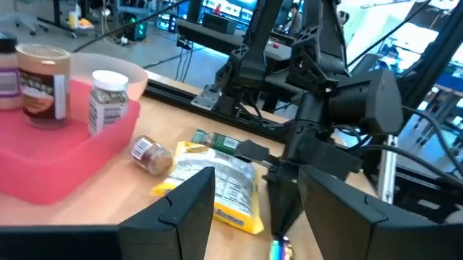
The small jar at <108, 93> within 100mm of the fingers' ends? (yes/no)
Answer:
no
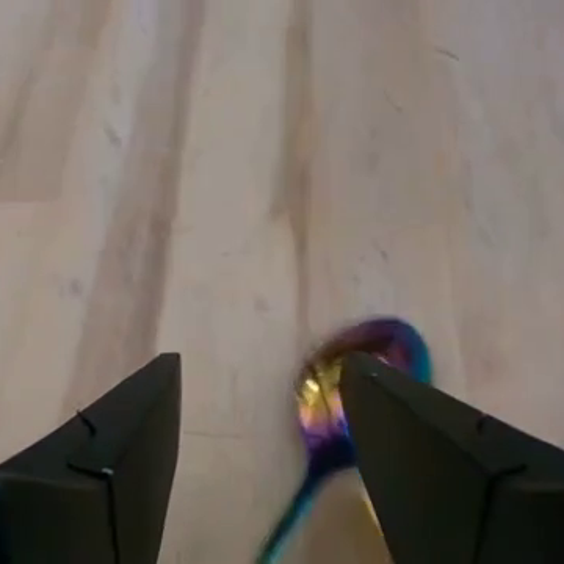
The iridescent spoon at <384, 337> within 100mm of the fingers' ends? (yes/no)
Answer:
yes
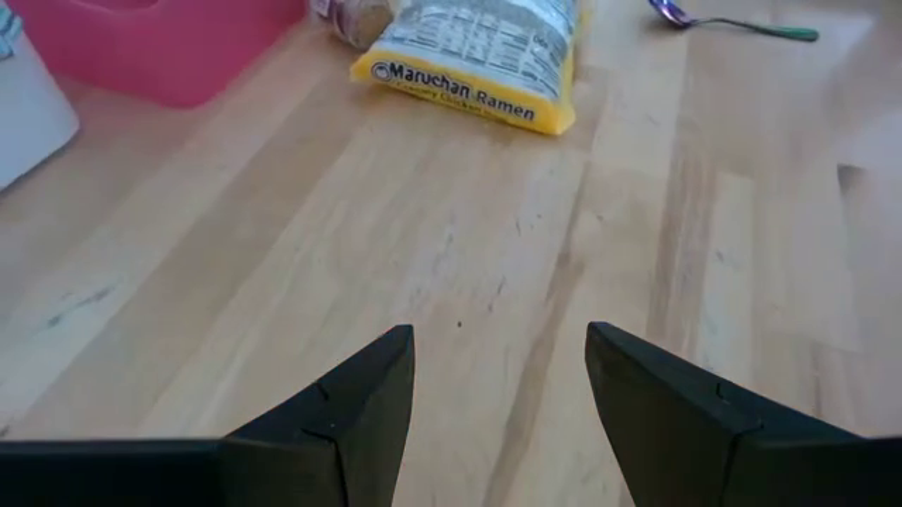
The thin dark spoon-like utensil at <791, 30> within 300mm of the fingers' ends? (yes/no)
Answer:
no
